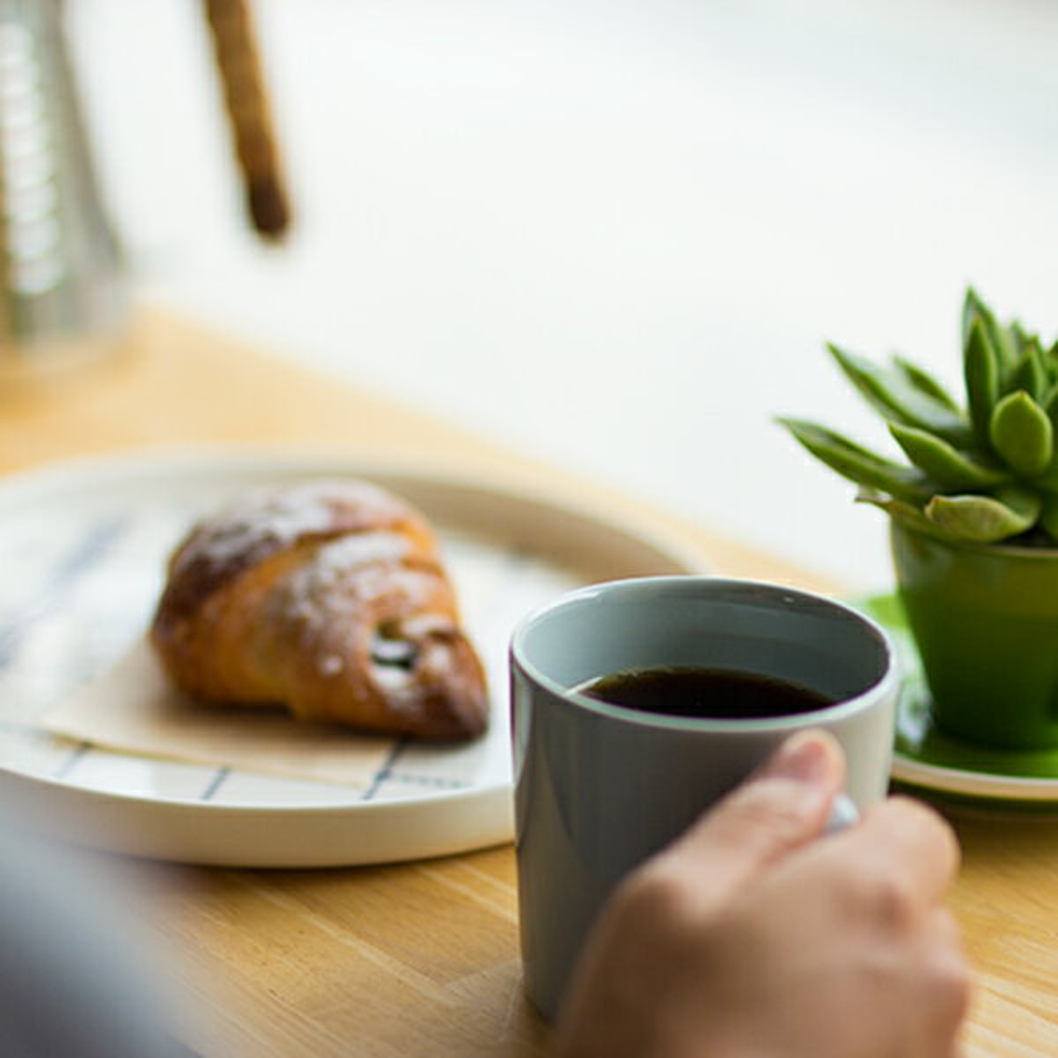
the croissant measured width (m): 0.097
estimated depth of the mug rim (m): 0.509
object length the mug rim (m): 0.082
